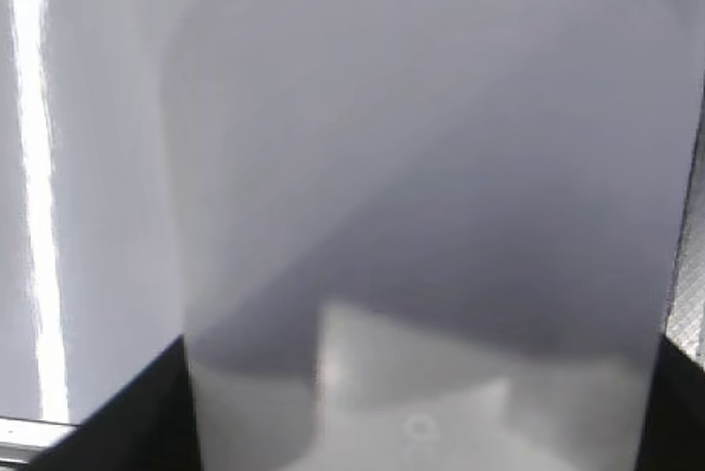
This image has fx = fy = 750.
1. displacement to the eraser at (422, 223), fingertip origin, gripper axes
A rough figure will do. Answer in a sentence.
The fingertips will meet the eraser at (422, 223) after a gripper-frame move of 0 cm to the right, 3 cm up and 1 cm back.
